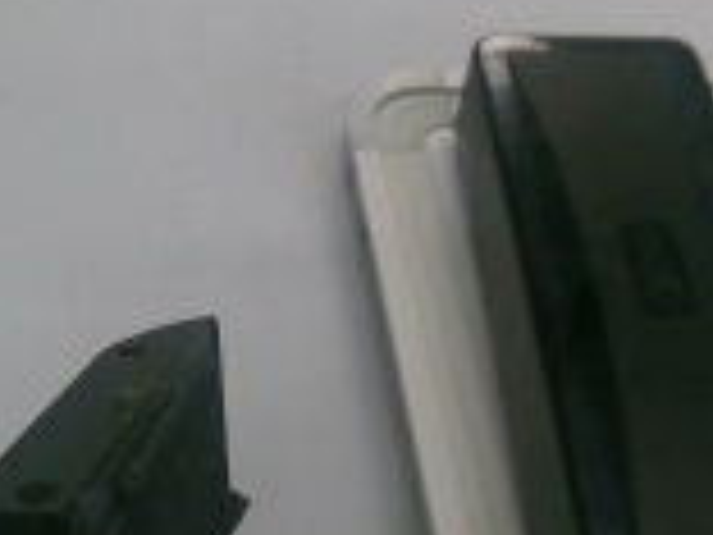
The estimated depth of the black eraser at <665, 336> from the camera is 17 centimeters.
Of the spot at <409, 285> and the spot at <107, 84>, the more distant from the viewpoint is the spot at <107, 84>.
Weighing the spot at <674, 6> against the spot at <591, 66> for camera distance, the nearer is the spot at <591, 66>.
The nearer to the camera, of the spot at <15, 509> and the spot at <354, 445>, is the spot at <15, 509>.
